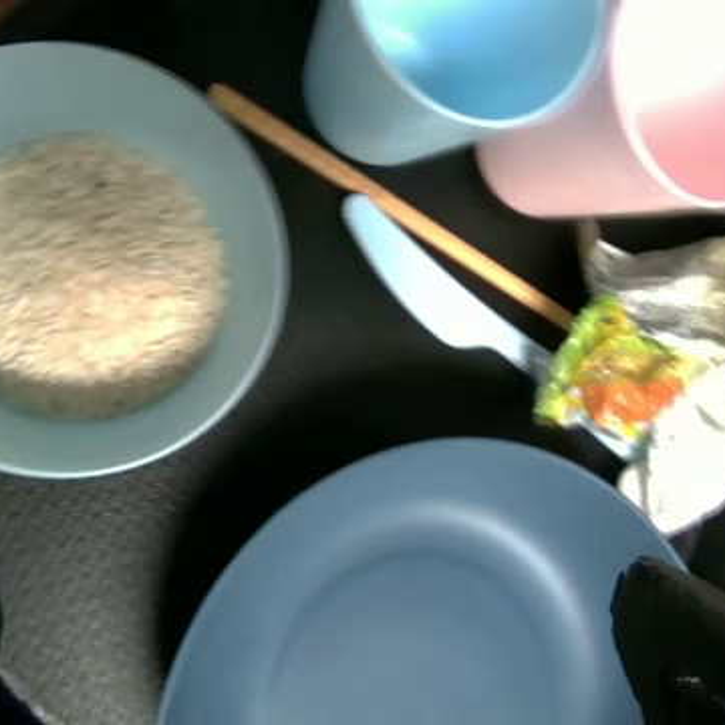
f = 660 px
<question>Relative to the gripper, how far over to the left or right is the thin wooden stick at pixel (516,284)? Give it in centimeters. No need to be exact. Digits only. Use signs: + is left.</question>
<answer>-8</answer>
